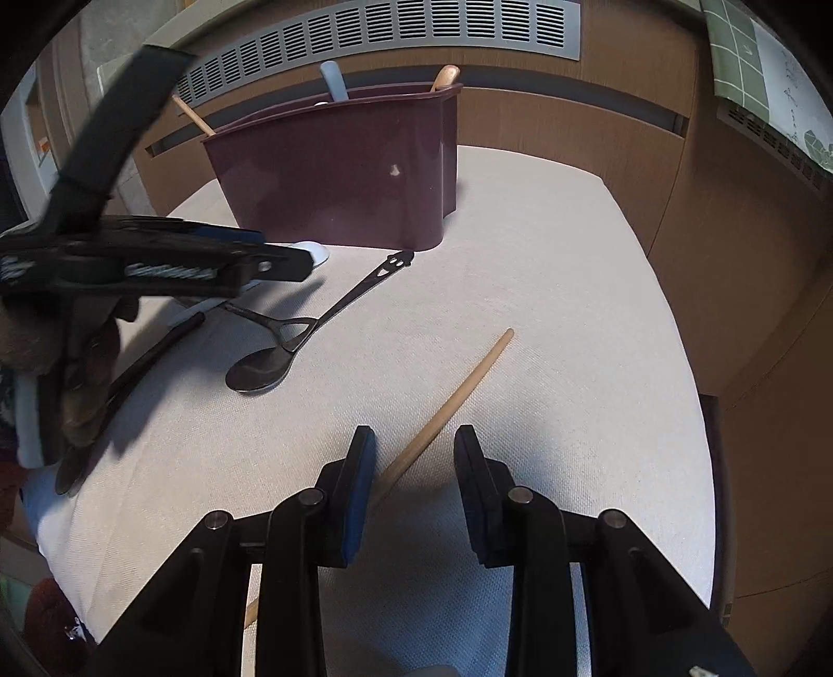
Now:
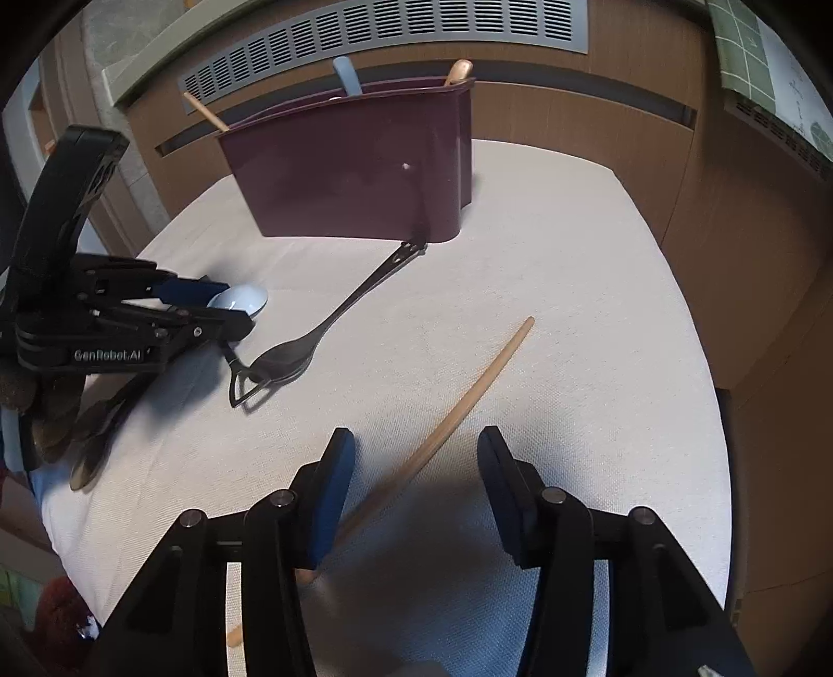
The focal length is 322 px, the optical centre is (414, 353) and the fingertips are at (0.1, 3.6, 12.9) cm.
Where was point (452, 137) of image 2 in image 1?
[436, 144]
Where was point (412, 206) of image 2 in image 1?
[396, 214]
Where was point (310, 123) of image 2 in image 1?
[295, 128]
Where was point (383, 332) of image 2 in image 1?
[363, 344]
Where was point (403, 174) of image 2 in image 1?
[389, 181]
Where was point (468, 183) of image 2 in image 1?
[453, 190]
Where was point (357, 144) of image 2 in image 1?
[341, 151]
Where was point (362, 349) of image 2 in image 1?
[340, 360]
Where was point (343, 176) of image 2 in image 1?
[327, 183]
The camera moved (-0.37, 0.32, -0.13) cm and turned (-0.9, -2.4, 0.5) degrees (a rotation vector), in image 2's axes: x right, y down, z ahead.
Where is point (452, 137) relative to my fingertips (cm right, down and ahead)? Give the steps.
Same point in image 1: (436, 144)
Lens distortion: too large to triangulate
Depth by eye ~ 15.0 cm
Right of the camera ~ 2.1 cm
Down from the camera ~ -12.2 cm
Offset = (right, down, depth) - fingertips = (2.1, -12.2, 15.0) - (0.1, 3.6, 12.9) = (2.0, -15.8, 2.1) cm
Between the fingers? no
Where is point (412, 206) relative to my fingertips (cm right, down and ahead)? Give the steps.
Same point in image 1: (396, 214)
Lens distortion: small
Corrected for the turn = (396, 214) rotated by (0.9, 2.4, -0.5) degrees = (408, 208)
Disparity in x = 408 - 412 = -4 px, too small to triangulate
Depth by eye ~ 18.7 cm
Right of the camera ~ -0.1 cm
Down from the camera ~ -9.2 cm
Offset = (right, down, depth) - fingertips = (-0.1, -9.2, 18.7) - (0.1, 3.6, 12.9) = (-0.2, -12.8, 5.8) cm
Between the fingers? no
